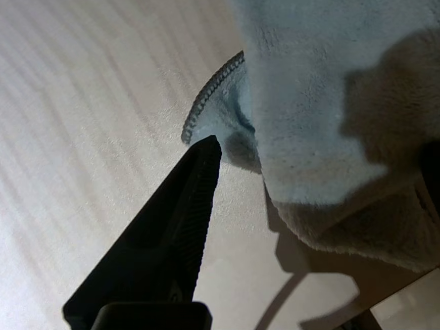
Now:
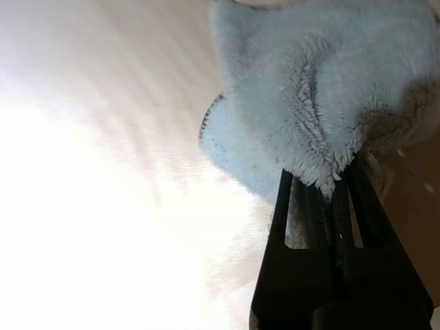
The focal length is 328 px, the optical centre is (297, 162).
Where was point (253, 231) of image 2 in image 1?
hidden
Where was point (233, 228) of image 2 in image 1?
hidden
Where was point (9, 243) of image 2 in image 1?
out of view
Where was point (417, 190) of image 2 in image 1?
hidden
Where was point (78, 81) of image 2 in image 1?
out of view
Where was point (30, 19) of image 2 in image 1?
out of view
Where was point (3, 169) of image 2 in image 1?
out of view
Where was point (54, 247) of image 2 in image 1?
out of view
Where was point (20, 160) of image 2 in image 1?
out of view
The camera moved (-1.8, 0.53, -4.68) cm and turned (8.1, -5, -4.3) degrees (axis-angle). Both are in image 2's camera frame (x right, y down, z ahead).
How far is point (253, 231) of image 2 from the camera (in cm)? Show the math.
Match in image 1: hidden, so can't triangulate
Estimated depth ≈ 23.1 cm
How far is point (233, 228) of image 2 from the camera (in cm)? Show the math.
Match in image 1: hidden, so can't triangulate
Estimated depth ≈ 23.2 cm
